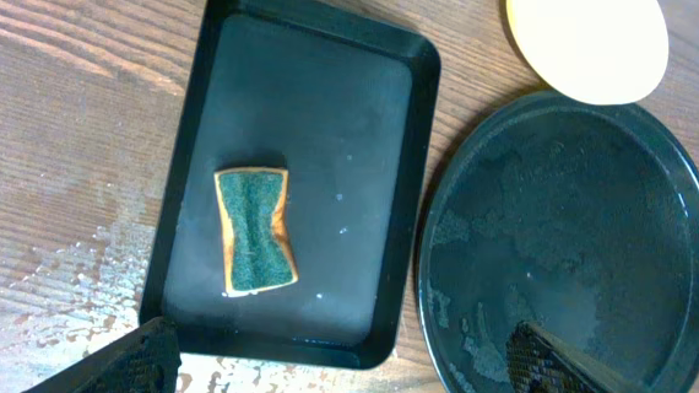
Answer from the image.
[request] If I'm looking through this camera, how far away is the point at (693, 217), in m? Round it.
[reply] 0.44 m from the camera.
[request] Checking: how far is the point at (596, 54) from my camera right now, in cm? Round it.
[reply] It's roughly 42 cm from the lens.
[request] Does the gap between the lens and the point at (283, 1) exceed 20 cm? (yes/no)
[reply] Yes.
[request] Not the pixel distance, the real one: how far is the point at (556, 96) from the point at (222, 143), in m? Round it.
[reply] About 0.32 m, straight-line.
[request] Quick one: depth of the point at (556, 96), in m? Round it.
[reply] 0.39 m from the camera.
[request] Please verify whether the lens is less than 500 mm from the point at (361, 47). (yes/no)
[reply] Yes.
